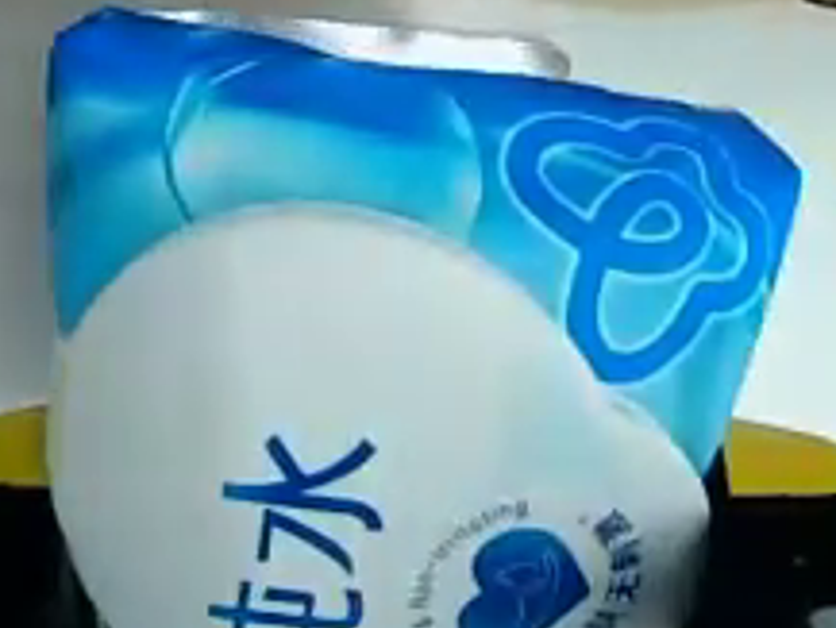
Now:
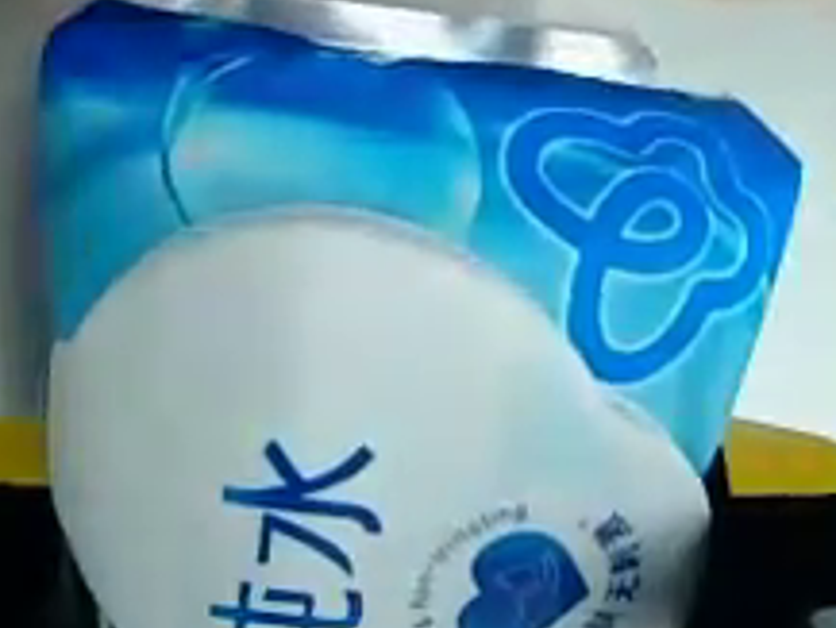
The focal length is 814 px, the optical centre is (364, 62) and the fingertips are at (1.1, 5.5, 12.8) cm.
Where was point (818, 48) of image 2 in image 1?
[718, 52]
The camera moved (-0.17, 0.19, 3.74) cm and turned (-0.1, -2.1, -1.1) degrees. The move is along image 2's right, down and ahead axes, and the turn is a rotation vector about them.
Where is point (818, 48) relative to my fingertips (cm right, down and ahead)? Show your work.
Same point in image 1: (718, 52)
Lens distortion: too large to triangulate
Estimated depth ≈ 18.2 cm
Right of the camera ≈ 11.4 cm
Down from the camera ≈ -0.4 cm
Offset = (right, down, depth) - fingertips = (11.4, -0.4, 18.2) - (1.1, 5.5, 12.8) = (10.3, -5.9, 5.4) cm
Between the fingers? no
